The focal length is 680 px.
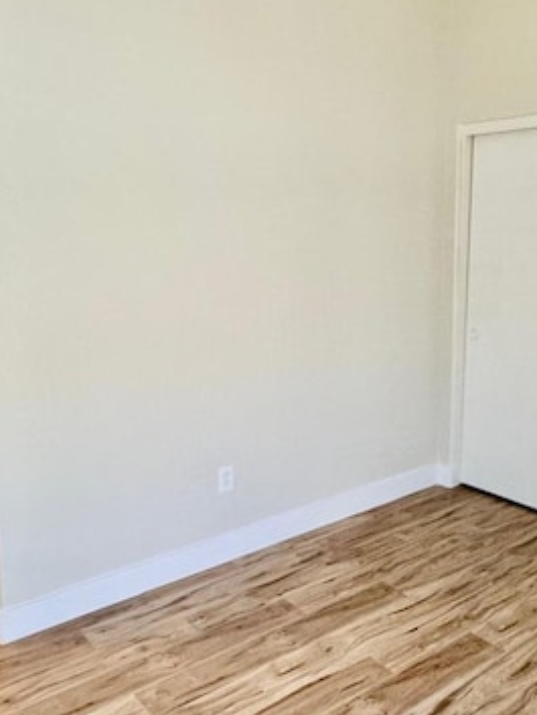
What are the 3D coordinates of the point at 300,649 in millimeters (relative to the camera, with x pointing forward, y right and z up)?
(2653, 119, -1099)

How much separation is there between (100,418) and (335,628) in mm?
1265

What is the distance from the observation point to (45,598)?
9.05 feet

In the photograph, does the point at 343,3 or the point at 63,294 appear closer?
the point at 63,294

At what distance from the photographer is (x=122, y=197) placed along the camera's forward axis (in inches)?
106

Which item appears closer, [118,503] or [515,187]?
[118,503]

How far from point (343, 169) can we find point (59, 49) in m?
1.50

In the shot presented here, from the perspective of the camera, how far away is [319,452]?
357cm

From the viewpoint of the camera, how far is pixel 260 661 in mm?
2584

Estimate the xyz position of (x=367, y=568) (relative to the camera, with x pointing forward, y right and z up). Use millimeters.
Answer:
(3230, 457, -966)

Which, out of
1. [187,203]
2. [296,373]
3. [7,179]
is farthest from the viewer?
[296,373]

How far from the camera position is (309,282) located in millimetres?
3358

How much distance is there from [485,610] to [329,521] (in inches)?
39.0

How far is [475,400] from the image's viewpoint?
3.98m

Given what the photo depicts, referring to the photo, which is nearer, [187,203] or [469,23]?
[187,203]

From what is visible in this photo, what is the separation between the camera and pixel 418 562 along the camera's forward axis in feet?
10.8

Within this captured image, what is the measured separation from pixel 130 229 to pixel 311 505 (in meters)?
1.73

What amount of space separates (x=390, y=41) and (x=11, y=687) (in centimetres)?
336

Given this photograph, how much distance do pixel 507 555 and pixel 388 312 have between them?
1.36m

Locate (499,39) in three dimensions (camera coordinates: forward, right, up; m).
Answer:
(3.48, 1.20, 1.67)

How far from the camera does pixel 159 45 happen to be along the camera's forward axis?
269 cm

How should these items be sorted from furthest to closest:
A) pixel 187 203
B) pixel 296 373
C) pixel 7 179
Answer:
pixel 296 373 → pixel 187 203 → pixel 7 179

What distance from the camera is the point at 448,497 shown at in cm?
401
